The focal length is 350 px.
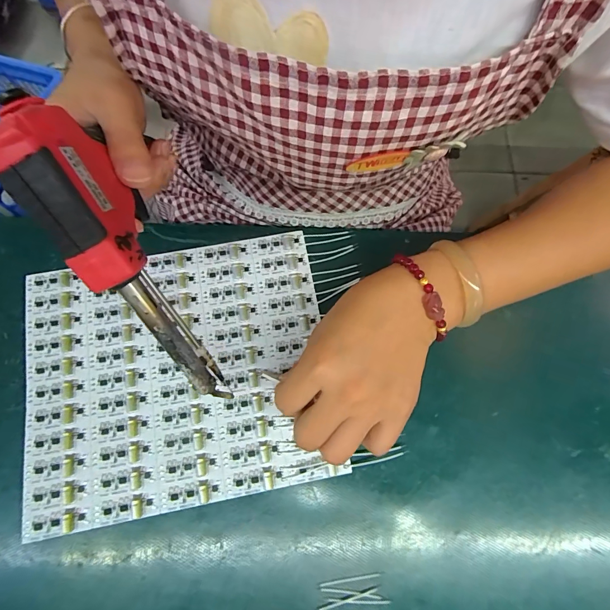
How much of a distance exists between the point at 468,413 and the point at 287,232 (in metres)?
0.21

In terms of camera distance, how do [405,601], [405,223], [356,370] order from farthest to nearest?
[405,223] > [405,601] > [356,370]

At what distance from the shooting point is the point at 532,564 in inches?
9.76

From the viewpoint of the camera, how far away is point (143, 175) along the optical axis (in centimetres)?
20.3

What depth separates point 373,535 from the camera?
247 mm

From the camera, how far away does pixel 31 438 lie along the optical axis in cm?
25.4

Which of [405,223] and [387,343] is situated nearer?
[387,343]

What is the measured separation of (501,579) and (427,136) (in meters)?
0.30

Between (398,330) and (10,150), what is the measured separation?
20.6 cm

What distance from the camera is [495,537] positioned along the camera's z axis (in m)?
0.25

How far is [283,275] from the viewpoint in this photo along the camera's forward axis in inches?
11.56

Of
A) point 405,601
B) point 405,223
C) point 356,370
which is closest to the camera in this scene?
point 356,370

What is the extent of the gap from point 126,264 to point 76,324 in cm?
14.0

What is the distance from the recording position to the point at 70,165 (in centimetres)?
16.1

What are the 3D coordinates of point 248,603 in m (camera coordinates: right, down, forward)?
(-0.037, 0.199, 0.231)

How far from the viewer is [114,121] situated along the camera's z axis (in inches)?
7.83

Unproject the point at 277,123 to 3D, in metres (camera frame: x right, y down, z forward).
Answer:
(-0.016, -0.105, 0.201)

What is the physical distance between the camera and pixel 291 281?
0.29m

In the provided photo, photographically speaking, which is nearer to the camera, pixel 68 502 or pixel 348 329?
pixel 348 329

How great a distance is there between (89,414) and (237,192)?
24.9 cm

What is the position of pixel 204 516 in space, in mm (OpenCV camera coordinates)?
(-72, 151, 247)

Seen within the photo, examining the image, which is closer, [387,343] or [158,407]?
[387,343]

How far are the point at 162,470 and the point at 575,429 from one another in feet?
1.04
